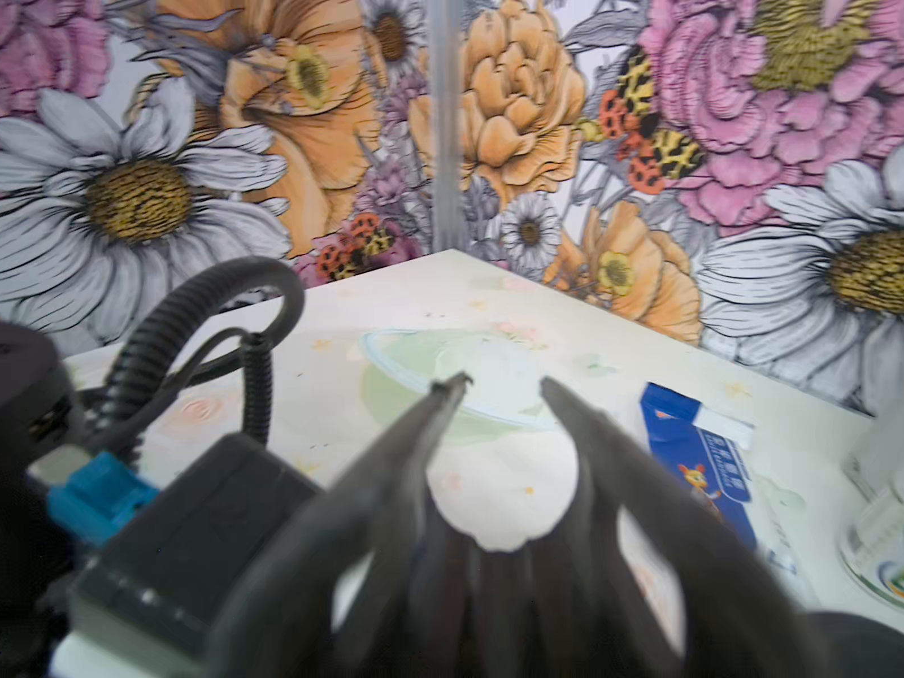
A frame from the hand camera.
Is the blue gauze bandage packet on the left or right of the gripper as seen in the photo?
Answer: Should be right.
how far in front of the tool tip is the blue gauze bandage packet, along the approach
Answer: Close to 15.5 centimetres.
